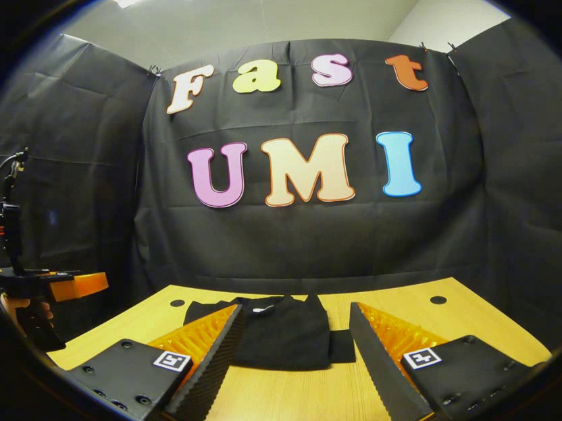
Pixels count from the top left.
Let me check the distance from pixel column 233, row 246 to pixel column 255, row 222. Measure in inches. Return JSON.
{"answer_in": 6.0}
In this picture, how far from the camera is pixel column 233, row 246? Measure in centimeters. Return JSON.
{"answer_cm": 91.9}
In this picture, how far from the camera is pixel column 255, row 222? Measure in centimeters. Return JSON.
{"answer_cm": 90.4}
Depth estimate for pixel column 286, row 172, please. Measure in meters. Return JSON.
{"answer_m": 0.882}
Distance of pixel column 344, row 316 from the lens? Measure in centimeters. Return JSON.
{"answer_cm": 49.4}
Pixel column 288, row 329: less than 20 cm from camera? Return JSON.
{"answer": false}
